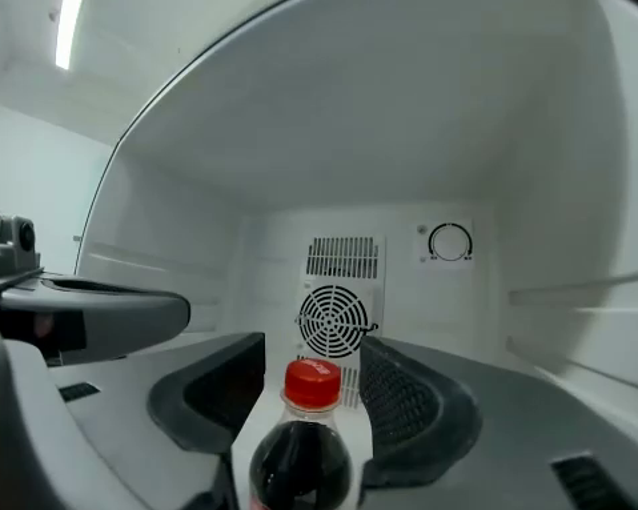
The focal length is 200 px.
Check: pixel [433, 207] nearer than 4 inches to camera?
No

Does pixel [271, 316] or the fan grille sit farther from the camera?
Pixel [271, 316]

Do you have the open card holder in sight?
No

